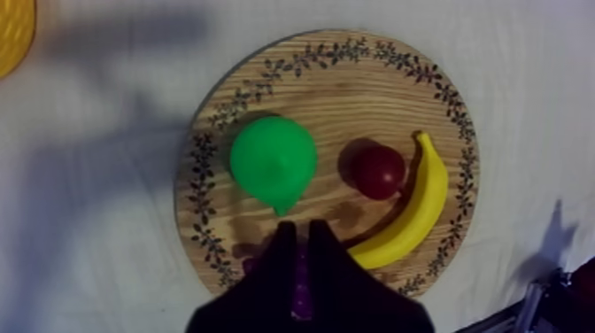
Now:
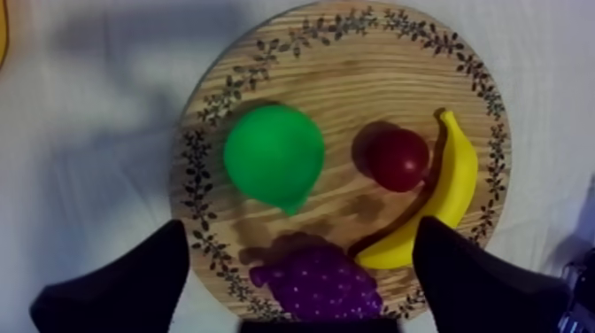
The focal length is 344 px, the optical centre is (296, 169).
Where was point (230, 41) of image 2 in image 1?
[241, 57]
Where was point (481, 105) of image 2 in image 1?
[454, 130]
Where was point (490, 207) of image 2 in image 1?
[459, 221]
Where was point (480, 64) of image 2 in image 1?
[455, 93]
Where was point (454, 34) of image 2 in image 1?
[434, 66]
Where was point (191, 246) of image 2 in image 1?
[190, 238]
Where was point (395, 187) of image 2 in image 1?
[374, 196]
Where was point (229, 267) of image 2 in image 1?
[222, 260]
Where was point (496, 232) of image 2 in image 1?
[463, 245]
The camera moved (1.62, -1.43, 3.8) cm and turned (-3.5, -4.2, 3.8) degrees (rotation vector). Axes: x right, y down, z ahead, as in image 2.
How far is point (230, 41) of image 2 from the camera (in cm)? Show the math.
Same point in image 1: (241, 57)
Lens distortion: too large to triangulate
Depth by eye ≈ 24.9 cm
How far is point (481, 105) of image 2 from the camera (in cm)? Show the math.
Same point in image 1: (454, 130)
Lens distortion: too large to triangulate
Depth by eye ≈ 28.8 cm
